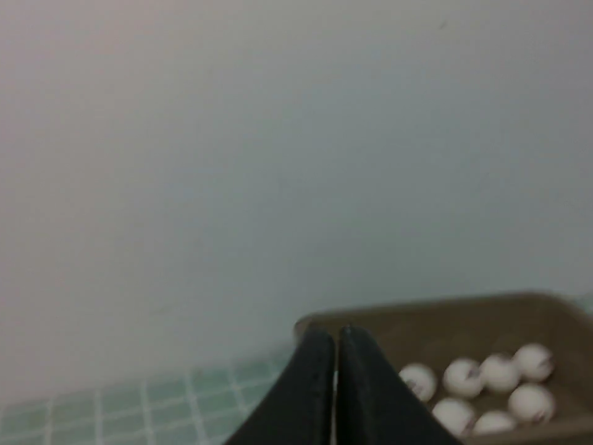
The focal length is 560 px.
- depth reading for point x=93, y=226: 52.0cm
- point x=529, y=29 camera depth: 58.1cm
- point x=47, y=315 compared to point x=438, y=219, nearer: point x=47, y=315
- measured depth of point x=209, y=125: 51.6cm
